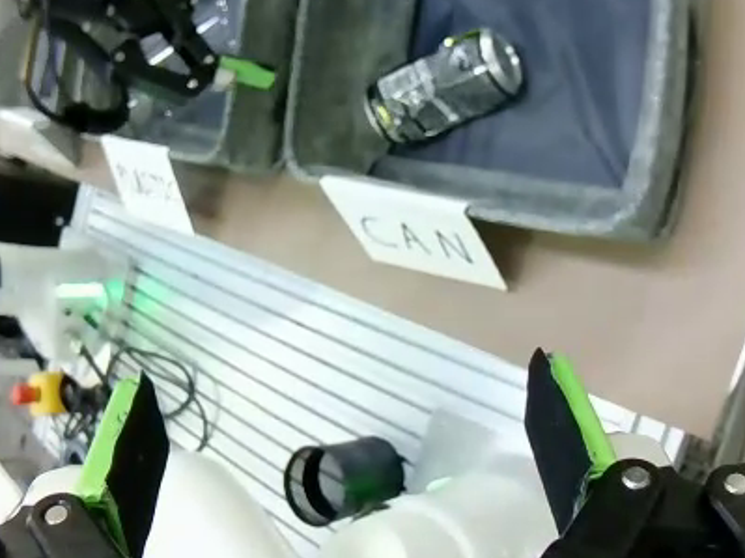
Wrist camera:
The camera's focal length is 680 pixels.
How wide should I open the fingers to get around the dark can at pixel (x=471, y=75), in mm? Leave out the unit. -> 56
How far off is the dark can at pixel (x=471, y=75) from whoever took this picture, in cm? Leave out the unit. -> 47.0
